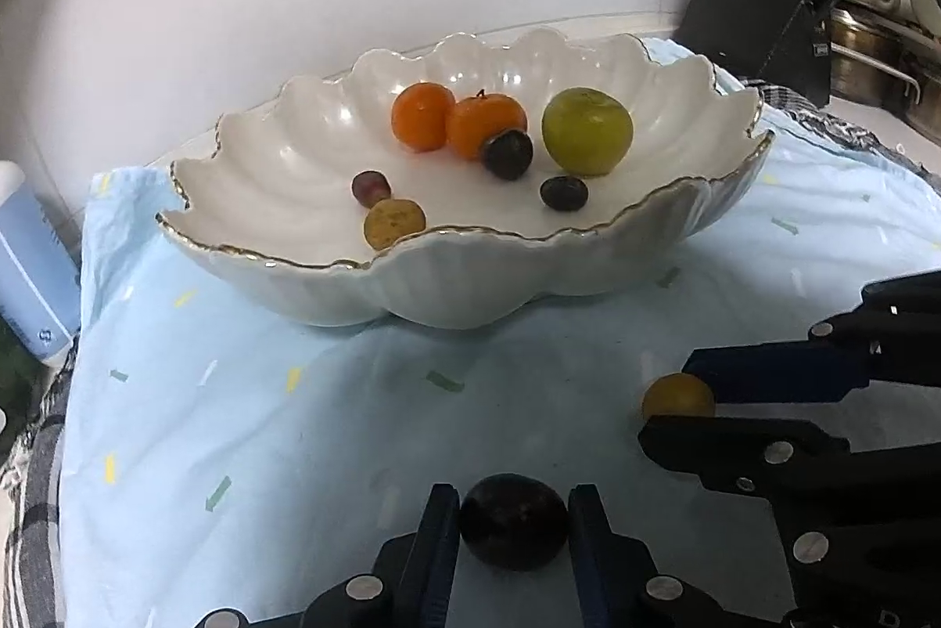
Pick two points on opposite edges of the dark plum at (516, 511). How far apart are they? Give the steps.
Real size: about 2.5 cm
Edges: (502, 569), (525, 476)
Apparent size = sqrt((525 - 502)^2 + (569 - 476)^2) = 96 px
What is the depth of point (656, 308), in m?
0.183
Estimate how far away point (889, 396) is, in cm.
14.6
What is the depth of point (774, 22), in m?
0.308
